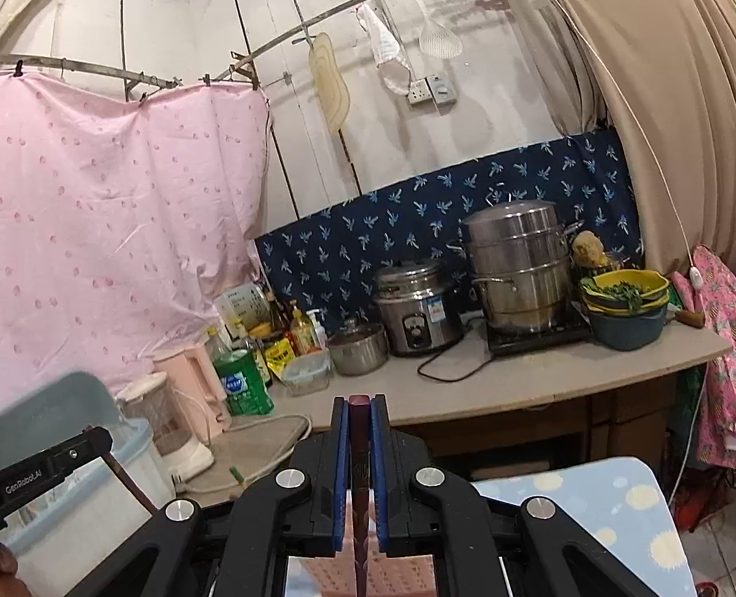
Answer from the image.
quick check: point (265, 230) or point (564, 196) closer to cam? point (564, 196)
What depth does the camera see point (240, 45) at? 129.3 cm
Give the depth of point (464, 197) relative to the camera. 115.0 cm
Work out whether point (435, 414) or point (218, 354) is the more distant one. point (218, 354)
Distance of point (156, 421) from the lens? 65.5 cm
